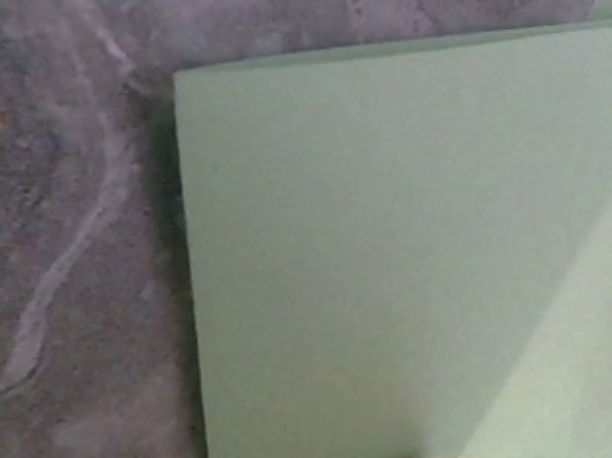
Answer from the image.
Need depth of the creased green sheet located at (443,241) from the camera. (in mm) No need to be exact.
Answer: 89 mm
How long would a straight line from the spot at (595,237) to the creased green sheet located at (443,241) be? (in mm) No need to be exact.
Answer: 33 mm
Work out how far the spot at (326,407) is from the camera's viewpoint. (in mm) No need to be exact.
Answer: 83 mm
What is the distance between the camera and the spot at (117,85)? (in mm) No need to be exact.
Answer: 64 mm
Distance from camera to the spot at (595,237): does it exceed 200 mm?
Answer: no
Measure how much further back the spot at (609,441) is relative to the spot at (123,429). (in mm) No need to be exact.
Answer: 54 mm
